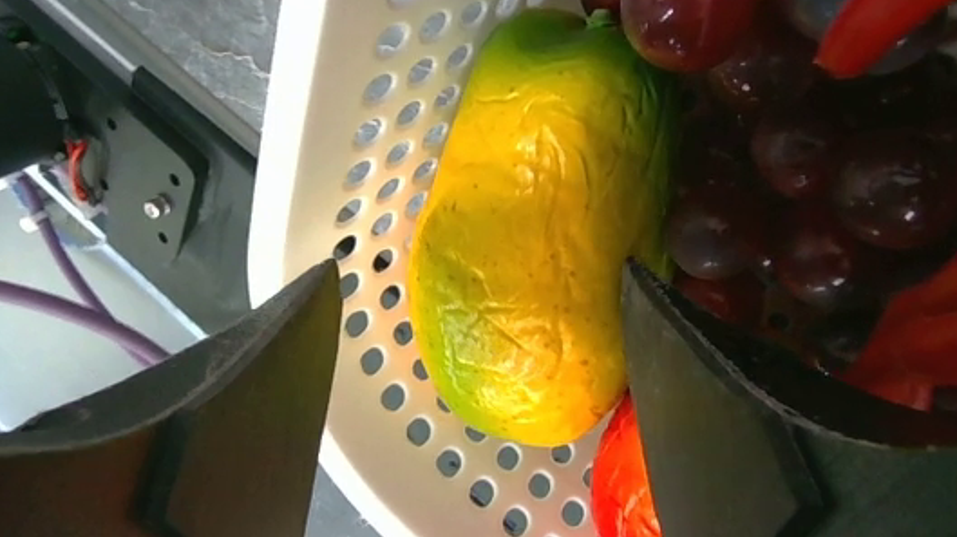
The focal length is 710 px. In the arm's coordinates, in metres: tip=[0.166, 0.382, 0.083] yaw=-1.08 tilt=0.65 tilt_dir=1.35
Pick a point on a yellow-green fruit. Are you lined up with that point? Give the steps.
Yellow-green fruit: at (538, 223)
Where the gripper would land if it went straight down: (485, 273)
Gap right in the image: about 0.009 m
Gap up in the image: about 0.013 m
Image right, in the arm's axes = (cos(yaw), sin(yaw)) = (cos(-1.08), sin(-1.08)) = (0.471, -0.882)
Image up, in the arm's axes = (-sin(yaw), cos(yaw)) = (0.882, 0.471)
Move = gap right * image right + gap up * image up = 0.009 * (0.471, -0.882) + 0.013 * (0.882, 0.471) = (0.016, -0.002) m
Goal = tip + move = (0.166, 0.382) + (0.016, -0.002) = (0.182, 0.380) m
Length of the move = sqrt(0.016^2 + (-0.002)^2) = 0.016 m
Lined up (within 0.02 m)? 0.016 < 0.02, so yes
